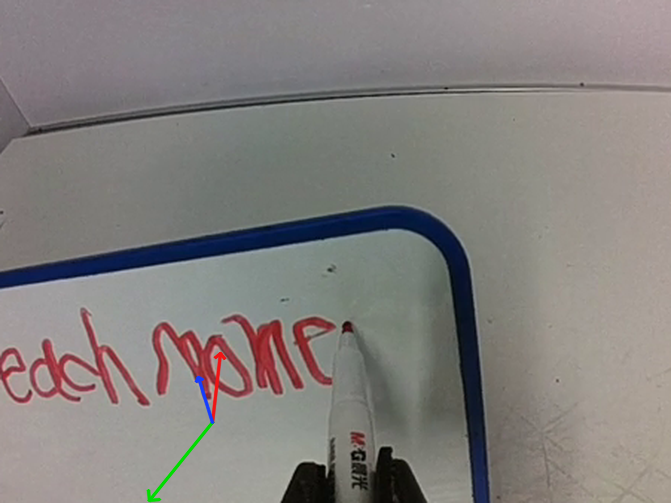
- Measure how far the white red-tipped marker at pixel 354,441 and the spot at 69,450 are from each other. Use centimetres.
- Approx. 15.1 centimetres.
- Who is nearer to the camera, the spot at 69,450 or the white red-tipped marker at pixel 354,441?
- The white red-tipped marker at pixel 354,441.
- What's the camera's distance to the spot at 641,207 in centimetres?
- Approx. 35.7 centimetres.
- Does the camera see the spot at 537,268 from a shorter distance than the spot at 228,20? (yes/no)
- Yes.
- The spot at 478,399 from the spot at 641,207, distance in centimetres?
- Approx. 29.4 centimetres.
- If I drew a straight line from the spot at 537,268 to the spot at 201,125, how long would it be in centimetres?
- Approx. 41.2 centimetres.
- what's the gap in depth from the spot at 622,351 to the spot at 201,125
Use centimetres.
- Approx. 28.7 centimetres.
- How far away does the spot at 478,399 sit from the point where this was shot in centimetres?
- Approx. 15.5 centimetres.
